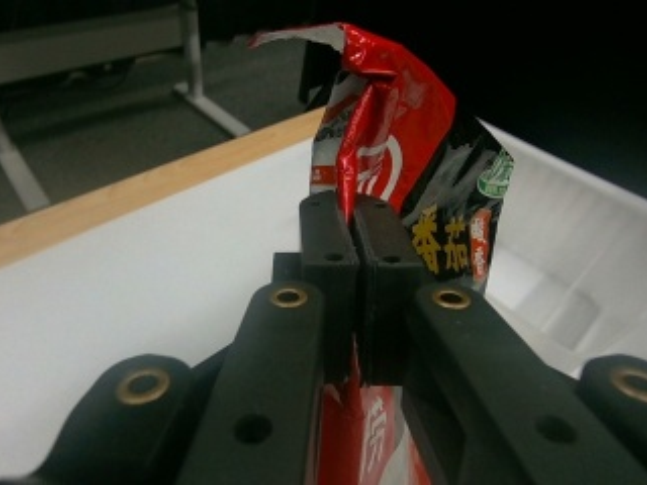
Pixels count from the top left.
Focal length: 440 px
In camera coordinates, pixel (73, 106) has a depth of 183.3cm.
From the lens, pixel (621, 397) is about 5.6cm away.
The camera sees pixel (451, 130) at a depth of 13.7cm.
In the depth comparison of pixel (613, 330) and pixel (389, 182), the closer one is pixel (389, 182).
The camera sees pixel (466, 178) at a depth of 14.3cm.
